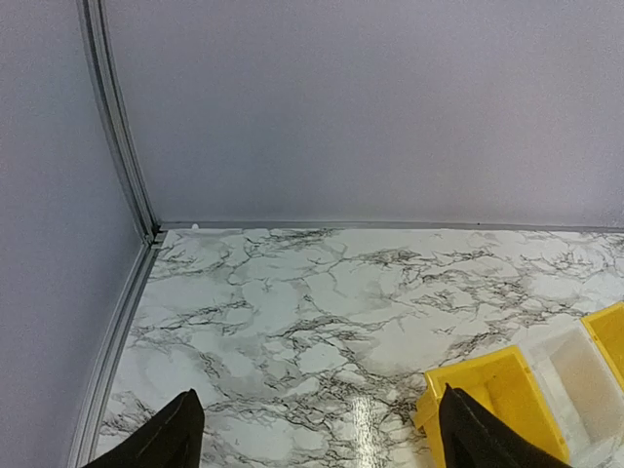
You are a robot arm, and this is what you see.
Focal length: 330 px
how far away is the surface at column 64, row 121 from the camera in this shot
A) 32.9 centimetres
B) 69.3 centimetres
A)
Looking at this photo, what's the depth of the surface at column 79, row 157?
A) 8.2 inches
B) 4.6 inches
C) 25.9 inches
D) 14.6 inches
D)
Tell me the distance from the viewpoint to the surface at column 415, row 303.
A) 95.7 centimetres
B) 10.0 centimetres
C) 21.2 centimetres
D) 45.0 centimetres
D)
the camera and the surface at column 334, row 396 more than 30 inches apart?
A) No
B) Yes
A)
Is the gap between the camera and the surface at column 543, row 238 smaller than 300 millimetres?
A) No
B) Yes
A)
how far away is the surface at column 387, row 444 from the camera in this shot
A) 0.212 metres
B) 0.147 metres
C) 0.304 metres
C)
